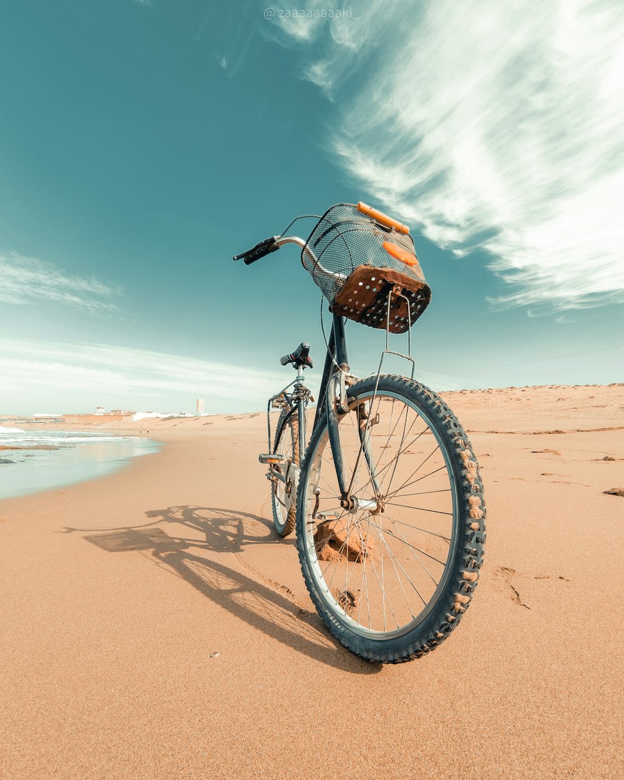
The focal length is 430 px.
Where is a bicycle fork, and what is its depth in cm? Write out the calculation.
Position in the image: (336, 447)
Edges: (336, 372), (362, 508)
Size in the image = sqrt((362 - 336)**2 + (508 - 372)**2) = 138 px
True size ~ 33.3 cm
Distance = focal length * true size / size in the image = 430 * 33.3 / 138 = 103.8 cm
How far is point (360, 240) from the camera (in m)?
0.986
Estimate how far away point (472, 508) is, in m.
0.678
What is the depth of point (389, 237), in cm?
99.1
